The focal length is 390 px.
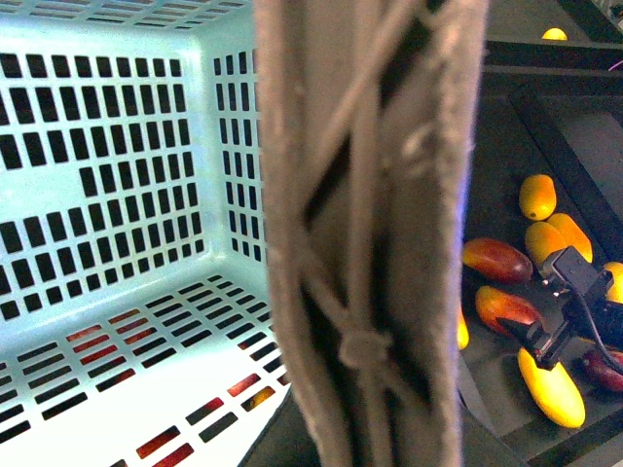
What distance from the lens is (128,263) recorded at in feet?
1.02

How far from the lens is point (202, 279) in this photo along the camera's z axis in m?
0.34

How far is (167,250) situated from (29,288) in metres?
0.10

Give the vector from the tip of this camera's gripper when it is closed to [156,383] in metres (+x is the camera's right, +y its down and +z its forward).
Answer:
(-0.111, 0.075, 0.148)

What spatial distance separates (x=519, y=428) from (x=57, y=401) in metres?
0.56

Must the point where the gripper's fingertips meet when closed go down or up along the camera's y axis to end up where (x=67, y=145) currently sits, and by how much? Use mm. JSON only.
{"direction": "up", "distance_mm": 82}

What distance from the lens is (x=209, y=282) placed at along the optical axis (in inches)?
13.08

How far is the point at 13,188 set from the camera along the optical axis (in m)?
0.25

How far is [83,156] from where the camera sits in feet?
0.88

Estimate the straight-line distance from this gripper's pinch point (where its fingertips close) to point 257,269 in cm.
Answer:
22.8

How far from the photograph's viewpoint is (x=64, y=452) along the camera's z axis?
0.21 meters

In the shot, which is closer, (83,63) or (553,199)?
(83,63)

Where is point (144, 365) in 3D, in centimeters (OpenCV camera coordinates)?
(-11.2, 8.5, 26.0)

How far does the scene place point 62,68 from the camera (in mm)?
247

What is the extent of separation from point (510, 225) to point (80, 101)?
735 millimetres

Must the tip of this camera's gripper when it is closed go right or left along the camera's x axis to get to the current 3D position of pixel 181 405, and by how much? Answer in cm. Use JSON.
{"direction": "left", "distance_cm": 9.0}

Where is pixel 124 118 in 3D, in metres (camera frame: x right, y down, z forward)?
(-0.134, -0.087, 0.277)

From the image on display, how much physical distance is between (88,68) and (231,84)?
0.09m

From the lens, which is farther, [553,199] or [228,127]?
[553,199]

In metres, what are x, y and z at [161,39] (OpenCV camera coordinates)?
(-0.108, -0.143, 0.276)

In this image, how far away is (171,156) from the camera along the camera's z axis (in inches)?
12.01

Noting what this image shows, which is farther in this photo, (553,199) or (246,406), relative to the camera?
(553,199)

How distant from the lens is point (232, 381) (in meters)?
0.25

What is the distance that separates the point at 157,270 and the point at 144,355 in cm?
8.3

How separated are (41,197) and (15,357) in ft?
0.37
